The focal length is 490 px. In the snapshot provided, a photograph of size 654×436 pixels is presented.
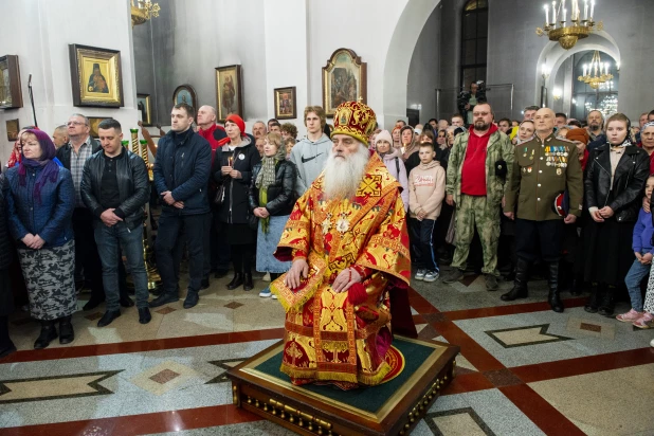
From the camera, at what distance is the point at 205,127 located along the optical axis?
5918 millimetres

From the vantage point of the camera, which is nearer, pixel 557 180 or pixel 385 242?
pixel 385 242

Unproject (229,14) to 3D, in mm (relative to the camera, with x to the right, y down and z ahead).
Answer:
(-2125, -4423, 10656)

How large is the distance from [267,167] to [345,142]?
202cm

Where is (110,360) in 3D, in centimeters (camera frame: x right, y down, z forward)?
(-157, 103, 357)

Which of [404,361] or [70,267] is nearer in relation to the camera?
[404,361]

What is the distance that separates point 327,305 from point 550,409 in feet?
4.76

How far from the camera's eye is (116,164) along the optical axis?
417cm

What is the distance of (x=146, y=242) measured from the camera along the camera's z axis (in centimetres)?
518

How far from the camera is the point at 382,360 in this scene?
2768mm

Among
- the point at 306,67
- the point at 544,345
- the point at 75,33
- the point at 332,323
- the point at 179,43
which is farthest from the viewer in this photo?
the point at 179,43

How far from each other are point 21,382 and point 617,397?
3.80m

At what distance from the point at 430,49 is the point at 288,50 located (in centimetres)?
814

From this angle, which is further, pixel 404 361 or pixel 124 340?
pixel 124 340

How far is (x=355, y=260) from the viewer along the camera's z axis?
109 inches

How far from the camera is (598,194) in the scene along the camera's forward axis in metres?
4.35

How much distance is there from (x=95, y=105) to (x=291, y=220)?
467 centimetres

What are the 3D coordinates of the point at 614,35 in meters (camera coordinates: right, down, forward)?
(7.52, -4.78, 12.85)

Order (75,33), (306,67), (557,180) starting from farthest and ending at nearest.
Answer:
(306,67) → (75,33) → (557,180)

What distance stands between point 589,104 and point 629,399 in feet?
81.9

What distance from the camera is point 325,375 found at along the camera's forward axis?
267 cm

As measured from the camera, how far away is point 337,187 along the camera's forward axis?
2812 millimetres

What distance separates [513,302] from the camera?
470 cm
